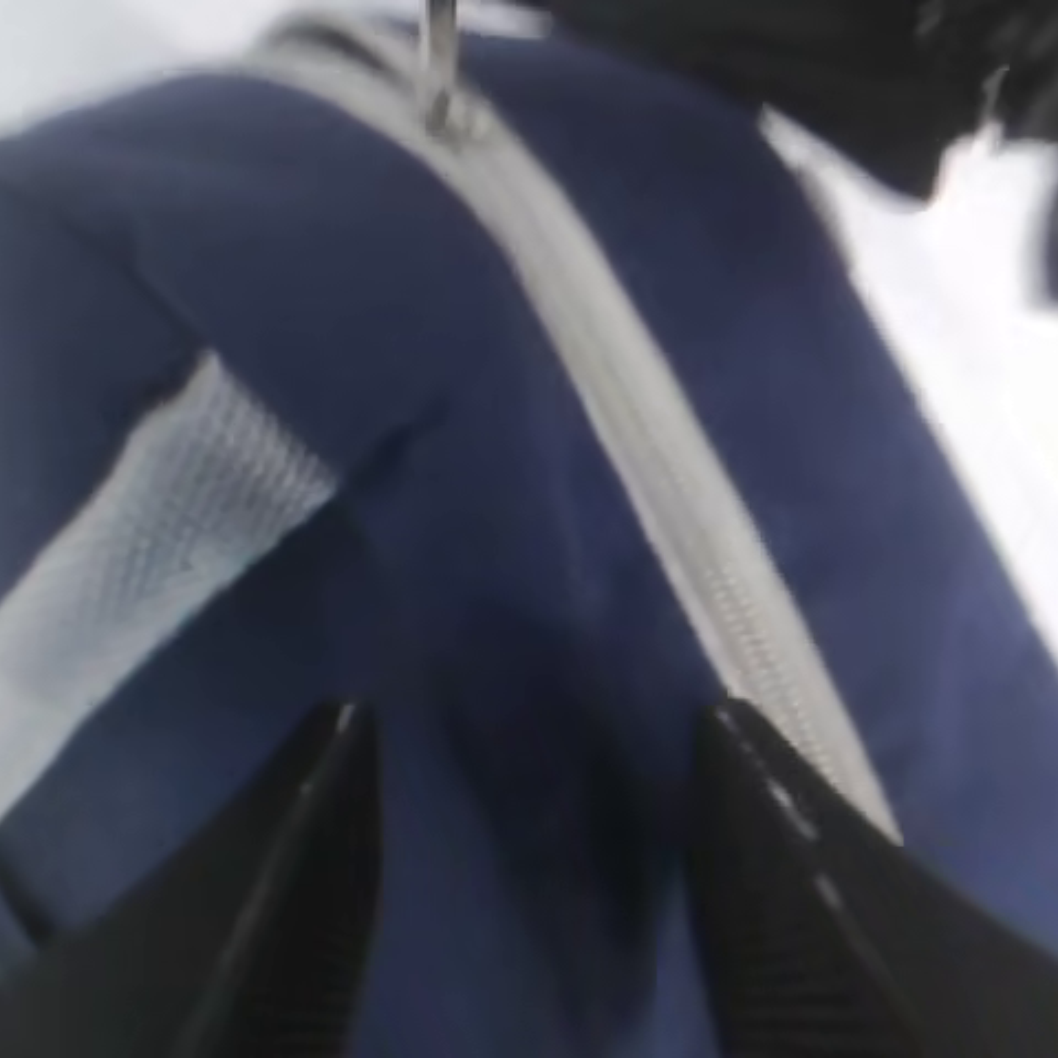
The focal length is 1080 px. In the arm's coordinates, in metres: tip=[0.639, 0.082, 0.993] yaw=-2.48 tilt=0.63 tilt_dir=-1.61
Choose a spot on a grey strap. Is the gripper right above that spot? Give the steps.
Grey strap: pixel (98, 596)
Spot straight below the gripper: (540, 813)
Gap right in the image: about -0.045 m
Gap up in the image: about 0.024 m
Image right, in the arm's axes = (cos(yaw), sin(yaw)) = (cos(-2.48), sin(-2.48)) = (-0.789, -0.614)
Image up, in the arm's axes = (-sin(yaw), cos(yaw)) = (0.614, -0.789)
Move = gap right * image right + gap up * image up = -0.045 * (-0.789, -0.614) + 0.024 * (0.614, -0.789) = (0.050, 0.009) m
New position = tip + move = (0.639, 0.082) + (0.050, 0.009) = (0.689, 0.091) m
Distance to move = sqrt(0.050^2 + 0.009^2) = 0.051 m
Lined up (within 0.02 m)? 0.051 >= 0.02, so no
